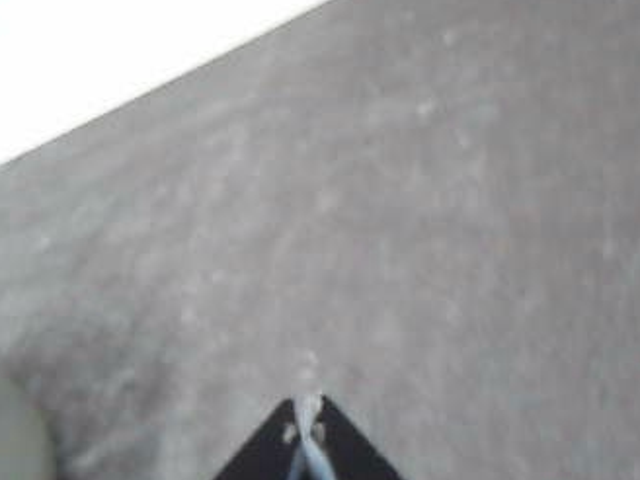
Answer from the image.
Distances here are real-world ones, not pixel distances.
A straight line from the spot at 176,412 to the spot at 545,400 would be 18.6 cm long.
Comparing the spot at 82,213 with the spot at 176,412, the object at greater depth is the spot at 82,213.
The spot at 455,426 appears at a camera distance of 32.6 cm.
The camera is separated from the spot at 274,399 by 39.3 cm.
